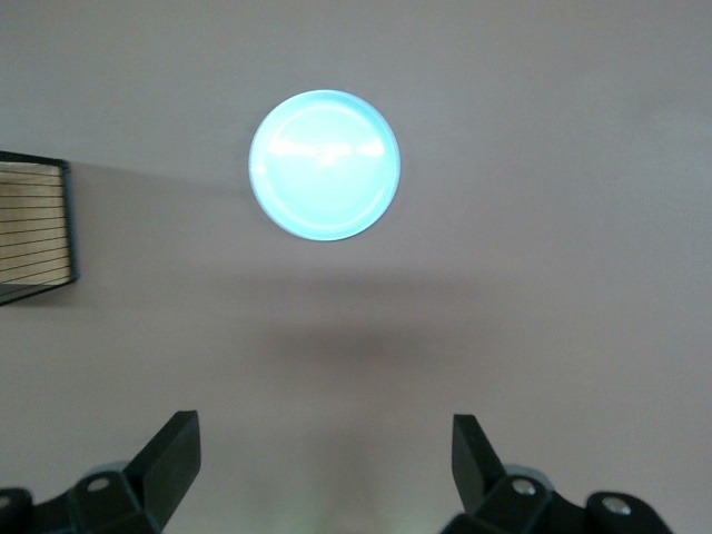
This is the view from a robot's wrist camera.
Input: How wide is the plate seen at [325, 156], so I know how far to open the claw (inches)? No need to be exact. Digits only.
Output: 8
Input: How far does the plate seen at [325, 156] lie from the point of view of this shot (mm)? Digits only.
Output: 555
